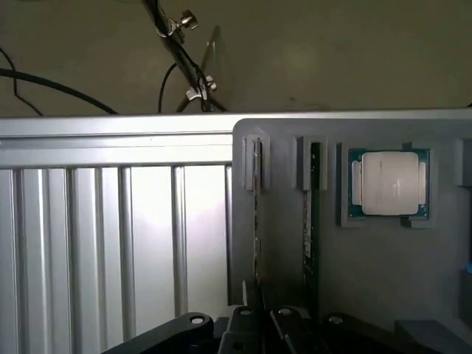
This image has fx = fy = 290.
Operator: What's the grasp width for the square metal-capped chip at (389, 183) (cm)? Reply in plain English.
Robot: The square metal-capped chip at (389, 183) measures 5.2 centimetres across.
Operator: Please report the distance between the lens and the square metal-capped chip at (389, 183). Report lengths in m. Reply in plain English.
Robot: The square metal-capped chip at (389, 183) is at a depth of 0.190 metres.
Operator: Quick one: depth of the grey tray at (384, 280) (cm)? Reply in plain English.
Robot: Seen from the camera, the grey tray at (384, 280) lies at a depth of 20.5 centimetres.
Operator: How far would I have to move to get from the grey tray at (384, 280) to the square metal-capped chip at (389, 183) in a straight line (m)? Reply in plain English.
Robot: The direct distance between the grey tray at (384, 280) and the square metal-capped chip at (389, 183) works out to 0.071 metres.
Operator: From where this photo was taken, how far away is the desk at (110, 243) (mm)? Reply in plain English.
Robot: From where the picture was taken, the desk at (110, 243) is about 216 millimetres away.
